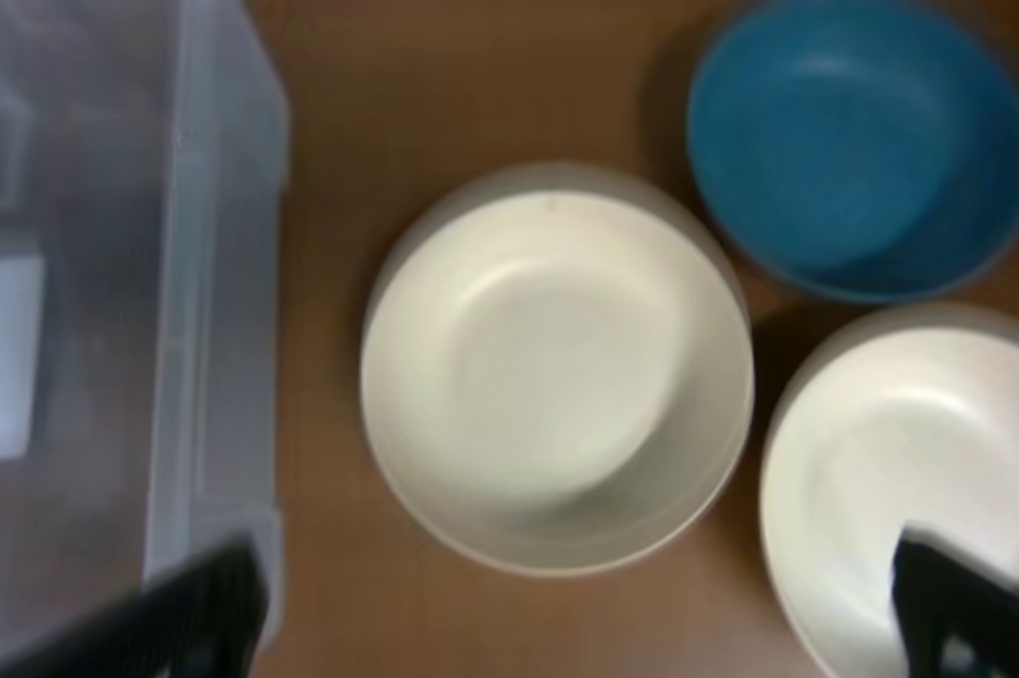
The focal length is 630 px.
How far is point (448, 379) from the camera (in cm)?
37.0
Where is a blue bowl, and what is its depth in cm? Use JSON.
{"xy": [866, 150], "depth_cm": 41.6}
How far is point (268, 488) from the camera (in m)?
0.353
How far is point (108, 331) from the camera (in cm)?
37.3
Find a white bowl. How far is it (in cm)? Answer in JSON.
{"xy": [558, 356], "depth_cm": 37.5}
